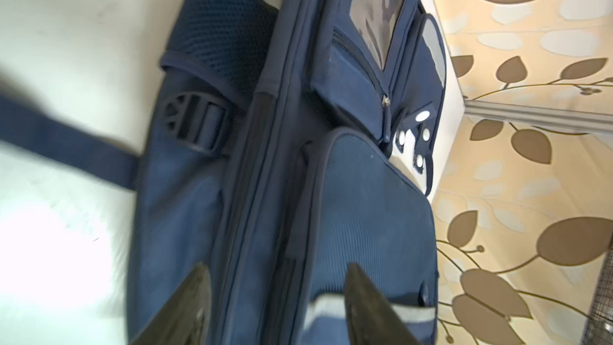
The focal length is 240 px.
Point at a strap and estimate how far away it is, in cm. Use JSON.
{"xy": [70, 141], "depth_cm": 14.4}
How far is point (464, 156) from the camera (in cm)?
72.2
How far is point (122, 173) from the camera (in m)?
0.164
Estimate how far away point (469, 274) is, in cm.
63.8
